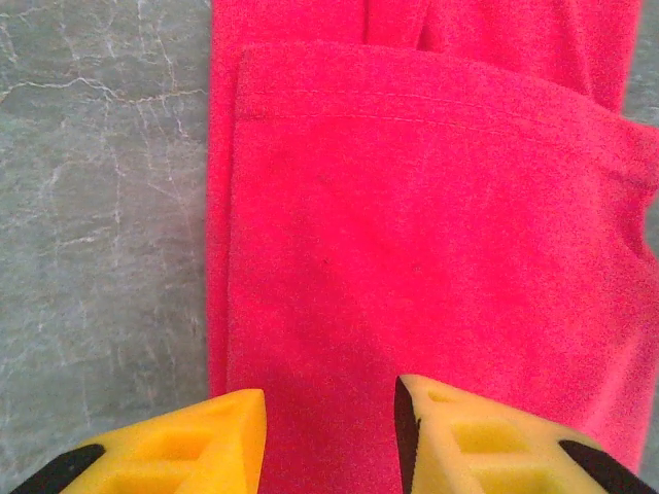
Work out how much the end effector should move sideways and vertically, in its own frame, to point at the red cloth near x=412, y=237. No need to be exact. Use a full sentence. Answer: It's 2 centimetres to the right and 2 centimetres up in the gripper's frame.
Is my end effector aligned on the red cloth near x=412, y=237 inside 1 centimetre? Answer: No.
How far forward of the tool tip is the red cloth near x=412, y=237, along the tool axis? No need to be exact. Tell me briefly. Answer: I'd say 4 centimetres.
